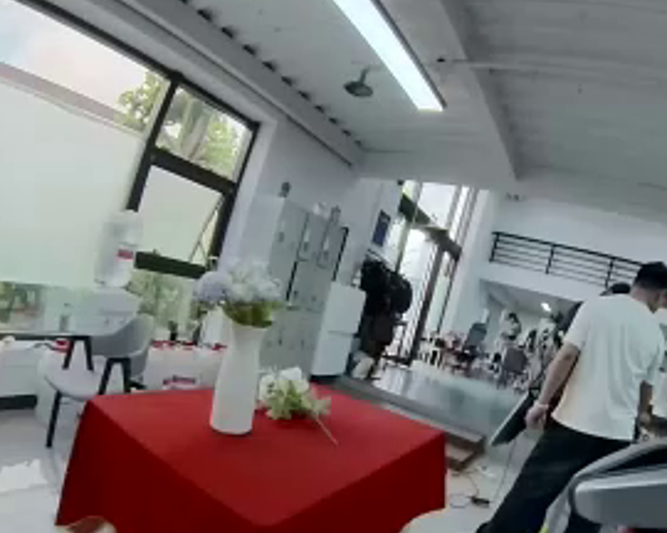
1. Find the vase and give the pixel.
x=235, y=383
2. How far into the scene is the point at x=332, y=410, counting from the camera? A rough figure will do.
about 1.1 meters
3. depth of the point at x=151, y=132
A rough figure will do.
about 3.1 meters
